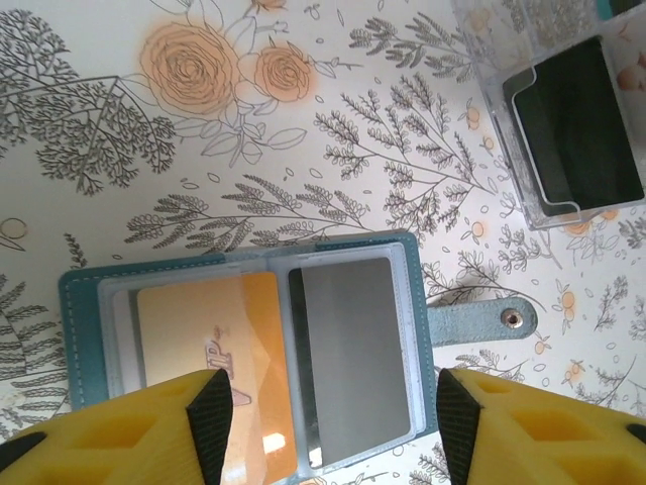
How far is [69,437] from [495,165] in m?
0.243

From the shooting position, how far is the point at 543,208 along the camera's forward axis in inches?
9.73

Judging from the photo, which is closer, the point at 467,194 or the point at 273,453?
the point at 273,453

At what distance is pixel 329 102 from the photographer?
193 millimetres

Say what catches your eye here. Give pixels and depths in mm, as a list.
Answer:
- floral tabletop [101,61]: 150 mm

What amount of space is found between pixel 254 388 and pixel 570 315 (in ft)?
0.730

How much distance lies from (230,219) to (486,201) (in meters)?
0.153

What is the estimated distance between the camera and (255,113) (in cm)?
17.6

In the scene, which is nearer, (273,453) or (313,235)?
(273,453)

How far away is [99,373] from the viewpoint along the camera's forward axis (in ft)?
0.434

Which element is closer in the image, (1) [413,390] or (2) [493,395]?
(2) [493,395]

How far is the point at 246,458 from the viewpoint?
0.499 ft

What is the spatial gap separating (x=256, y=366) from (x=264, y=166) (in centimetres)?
8.6

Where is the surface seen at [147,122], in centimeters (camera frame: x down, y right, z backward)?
(-4.8, -7.1, -15.6)

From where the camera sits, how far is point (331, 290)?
175 mm

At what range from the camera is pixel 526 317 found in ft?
0.647

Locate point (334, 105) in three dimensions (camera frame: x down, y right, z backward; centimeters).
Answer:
(-6.8, 0.4, -19.4)

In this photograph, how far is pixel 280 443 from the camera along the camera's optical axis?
0.521 feet
